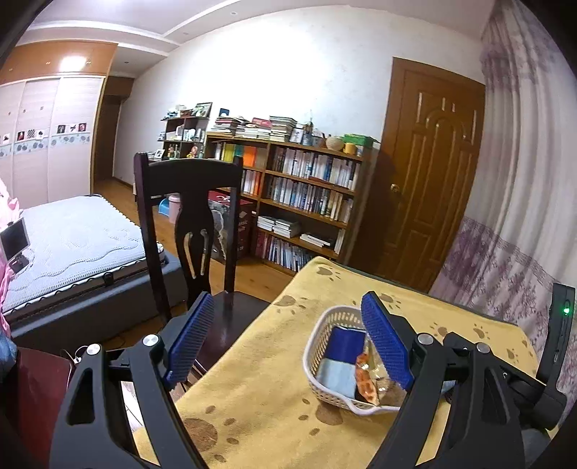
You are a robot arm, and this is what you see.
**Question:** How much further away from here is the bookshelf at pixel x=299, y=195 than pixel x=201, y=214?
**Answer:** about 44.5 in

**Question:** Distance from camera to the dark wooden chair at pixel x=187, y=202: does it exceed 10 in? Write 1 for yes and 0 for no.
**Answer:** 1

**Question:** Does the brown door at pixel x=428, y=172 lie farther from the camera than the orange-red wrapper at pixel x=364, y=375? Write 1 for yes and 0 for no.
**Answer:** 1

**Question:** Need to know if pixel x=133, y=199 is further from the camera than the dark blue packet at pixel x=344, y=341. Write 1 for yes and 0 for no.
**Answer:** 1

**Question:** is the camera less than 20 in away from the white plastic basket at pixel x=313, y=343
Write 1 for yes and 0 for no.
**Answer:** 1

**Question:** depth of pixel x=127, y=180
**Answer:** about 148.1 in

